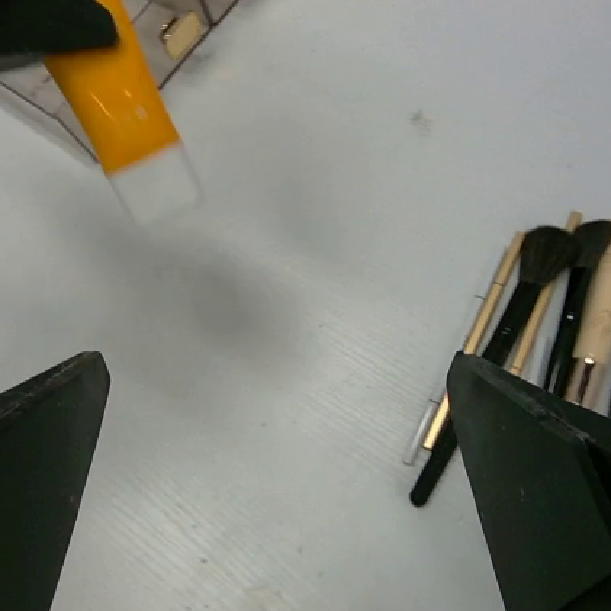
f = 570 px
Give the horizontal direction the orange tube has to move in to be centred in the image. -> right
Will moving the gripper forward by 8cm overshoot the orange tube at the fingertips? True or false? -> false
